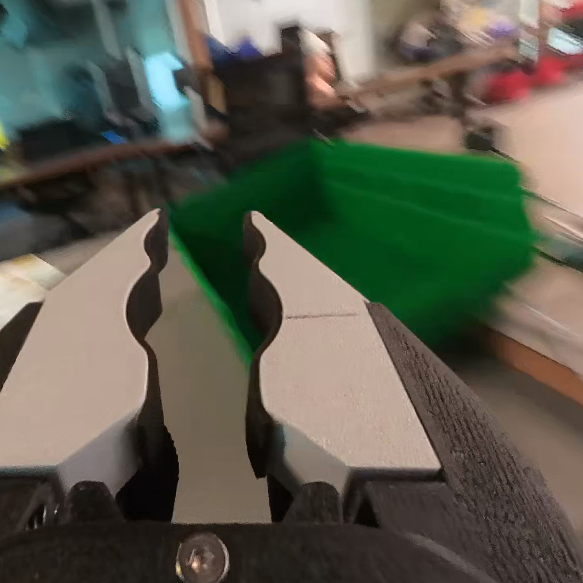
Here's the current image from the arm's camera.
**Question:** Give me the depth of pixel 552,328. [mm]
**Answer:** Looks like 325mm.

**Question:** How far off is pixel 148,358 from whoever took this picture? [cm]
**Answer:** That's 7.9cm.

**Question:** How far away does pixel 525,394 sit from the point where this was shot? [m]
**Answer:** It's roughly 0.303m from the lens.

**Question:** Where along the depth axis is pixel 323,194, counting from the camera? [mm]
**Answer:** Looks like 559mm.

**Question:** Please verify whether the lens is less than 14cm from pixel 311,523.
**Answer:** yes

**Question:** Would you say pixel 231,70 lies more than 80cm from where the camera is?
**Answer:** yes

